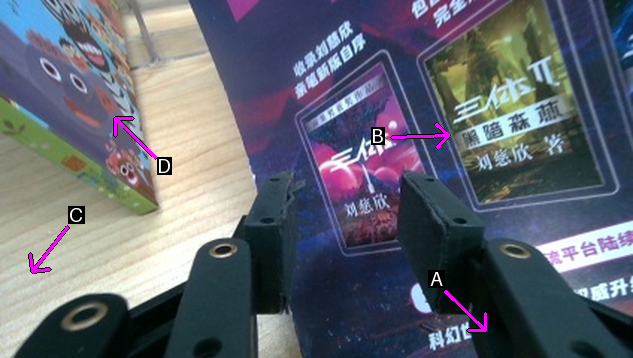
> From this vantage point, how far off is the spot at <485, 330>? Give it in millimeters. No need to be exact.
around 64 millimetres
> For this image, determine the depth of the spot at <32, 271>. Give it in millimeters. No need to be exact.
around 135 millimetres
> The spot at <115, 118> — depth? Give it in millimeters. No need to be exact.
around 158 millimetres
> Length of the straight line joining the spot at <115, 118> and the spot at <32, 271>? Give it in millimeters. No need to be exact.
around 75 millimetres
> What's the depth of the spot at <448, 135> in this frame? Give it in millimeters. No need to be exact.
around 111 millimetres
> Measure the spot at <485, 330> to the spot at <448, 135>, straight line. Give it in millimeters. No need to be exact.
around 66 millimetres
